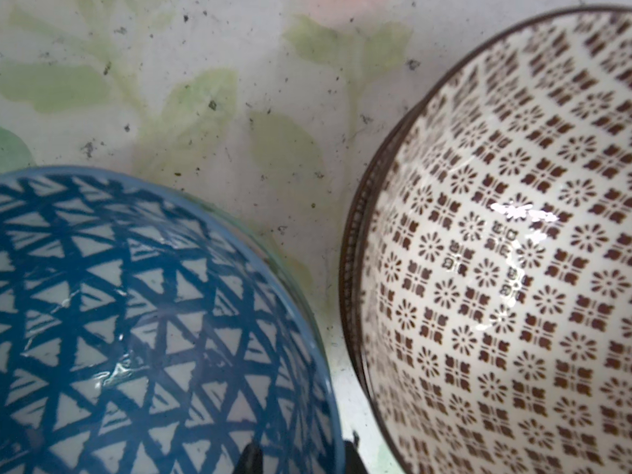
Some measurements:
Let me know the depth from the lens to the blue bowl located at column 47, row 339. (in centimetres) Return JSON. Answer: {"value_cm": 11.2}
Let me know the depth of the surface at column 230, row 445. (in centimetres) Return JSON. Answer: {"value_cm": 11.9}
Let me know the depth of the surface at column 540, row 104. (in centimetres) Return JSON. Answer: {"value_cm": 10.9}
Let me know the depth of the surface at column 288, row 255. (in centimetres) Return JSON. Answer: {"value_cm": 15.3}
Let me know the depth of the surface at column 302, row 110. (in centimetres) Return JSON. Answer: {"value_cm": 15.5}
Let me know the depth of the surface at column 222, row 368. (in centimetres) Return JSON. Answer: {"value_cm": 12.3}
